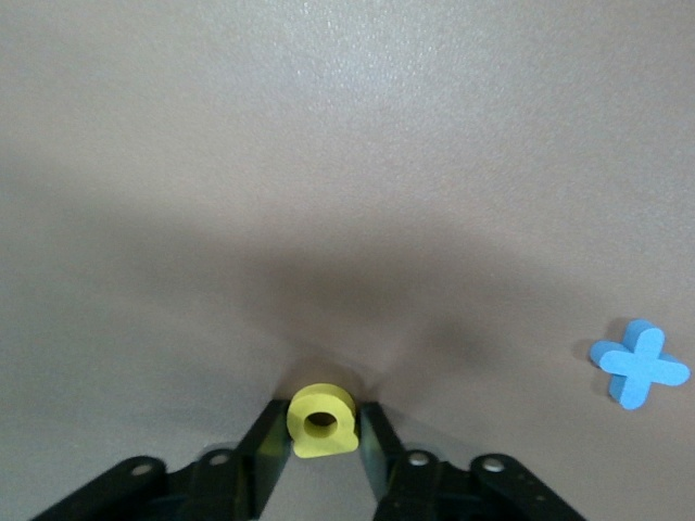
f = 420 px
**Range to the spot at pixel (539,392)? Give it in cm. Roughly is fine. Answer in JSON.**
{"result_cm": 15}

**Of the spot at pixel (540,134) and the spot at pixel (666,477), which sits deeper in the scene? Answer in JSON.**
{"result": "spot at pixel (666,477)"}

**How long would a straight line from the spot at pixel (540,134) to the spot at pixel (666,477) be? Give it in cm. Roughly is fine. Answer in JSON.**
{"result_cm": 13}

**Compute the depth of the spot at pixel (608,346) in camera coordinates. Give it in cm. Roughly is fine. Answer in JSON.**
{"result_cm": 14}

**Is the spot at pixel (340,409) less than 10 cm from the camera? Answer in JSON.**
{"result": false}

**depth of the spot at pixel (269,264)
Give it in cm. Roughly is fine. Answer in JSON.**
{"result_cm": 14}

